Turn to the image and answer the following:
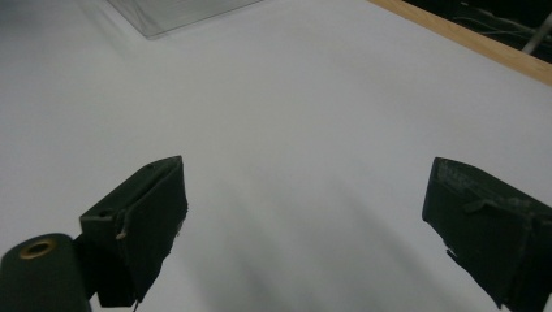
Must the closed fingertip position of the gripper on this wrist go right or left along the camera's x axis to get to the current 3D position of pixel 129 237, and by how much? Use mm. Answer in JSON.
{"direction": "left", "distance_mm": 41}

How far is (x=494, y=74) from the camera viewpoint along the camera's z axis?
0.31m

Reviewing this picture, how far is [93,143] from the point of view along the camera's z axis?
0.796 ft

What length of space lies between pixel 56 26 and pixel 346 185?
41.2cm

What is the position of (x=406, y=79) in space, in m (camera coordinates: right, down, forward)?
(0.142, -0.082, 0.305)

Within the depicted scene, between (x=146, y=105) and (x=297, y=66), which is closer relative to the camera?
(x=146, y=105)

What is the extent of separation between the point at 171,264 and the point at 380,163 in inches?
6.92

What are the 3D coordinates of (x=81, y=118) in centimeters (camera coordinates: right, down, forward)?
(-18.0, -3.4, 26.1)

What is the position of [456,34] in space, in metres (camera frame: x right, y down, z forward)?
(0.258, -0.174, 0.401)

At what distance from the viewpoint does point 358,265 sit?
0.18 metres

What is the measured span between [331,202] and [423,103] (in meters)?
0.15

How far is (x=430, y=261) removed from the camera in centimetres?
18.5

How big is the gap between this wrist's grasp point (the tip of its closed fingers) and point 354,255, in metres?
0.10

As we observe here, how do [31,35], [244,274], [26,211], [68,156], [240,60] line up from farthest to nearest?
[31,35] > [240,60] > [68,156] > [26,211] > [244,274]

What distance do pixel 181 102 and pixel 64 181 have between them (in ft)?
0.39

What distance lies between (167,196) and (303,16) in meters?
0.38

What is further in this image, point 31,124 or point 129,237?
point 31,124

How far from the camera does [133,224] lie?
6.4 centimetres

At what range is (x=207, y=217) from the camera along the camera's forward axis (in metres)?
0.20

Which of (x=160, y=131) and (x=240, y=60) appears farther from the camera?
(x=240, y=60)

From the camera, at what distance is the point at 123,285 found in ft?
0.21

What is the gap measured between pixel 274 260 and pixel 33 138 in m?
0.23

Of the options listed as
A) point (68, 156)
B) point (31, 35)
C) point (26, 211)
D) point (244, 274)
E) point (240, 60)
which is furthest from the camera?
point (31, 35)

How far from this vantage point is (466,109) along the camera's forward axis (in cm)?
27.7

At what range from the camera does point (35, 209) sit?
0.20 meters

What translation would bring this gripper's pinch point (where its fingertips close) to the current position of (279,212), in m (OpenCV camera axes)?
(-0.006, 0.035, 0.093)

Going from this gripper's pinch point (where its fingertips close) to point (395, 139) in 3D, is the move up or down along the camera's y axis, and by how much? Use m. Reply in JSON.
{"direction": "up", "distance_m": 0.021}
